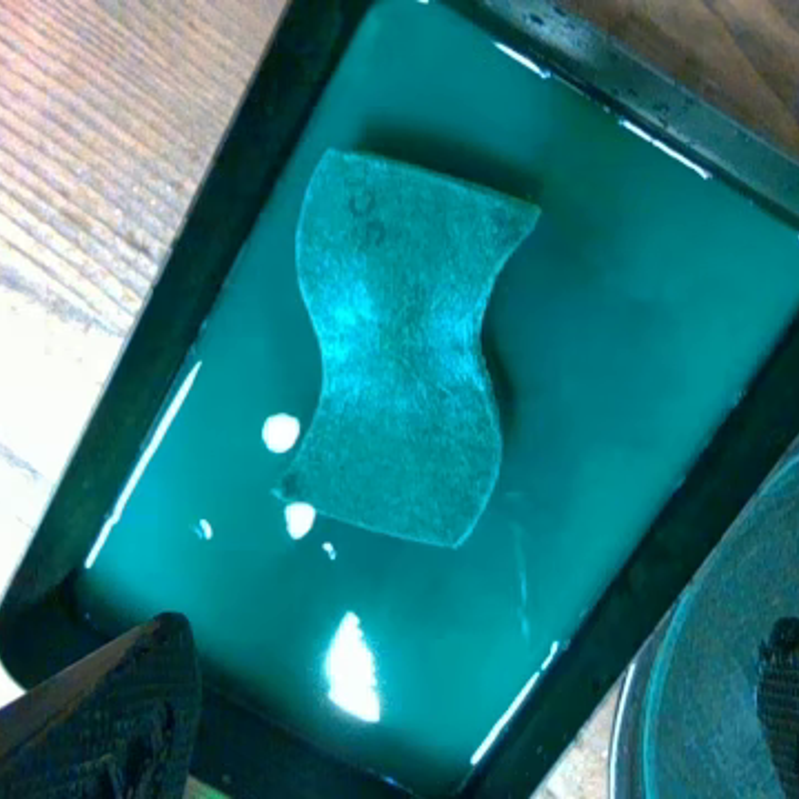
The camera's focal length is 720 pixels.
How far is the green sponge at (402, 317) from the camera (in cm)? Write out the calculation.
Actual span ≈ 11.3 cm
Endpoints: (370, 530), (425, 172)
Apparent span = √((425 - 370)² + (530 - 172)²) = 362 px
Depth = focal length × actual span / apparent span = 720 × 11.3 / 362 = 22.5 cm
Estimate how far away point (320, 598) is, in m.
0.273
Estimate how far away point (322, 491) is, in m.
0.234
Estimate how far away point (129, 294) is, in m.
0.251
